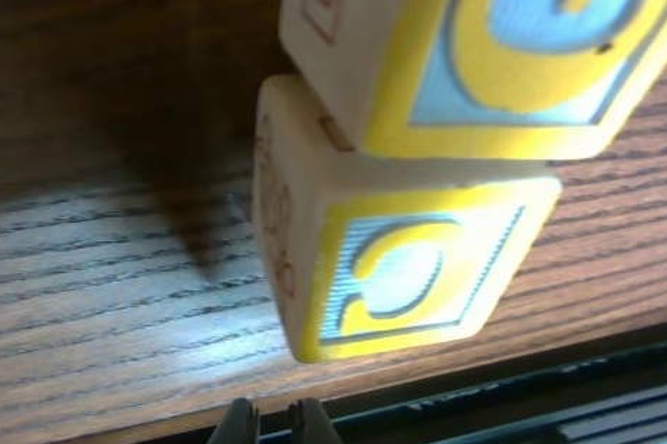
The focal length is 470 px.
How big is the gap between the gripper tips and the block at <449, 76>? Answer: 0.076 meters in a straight line.
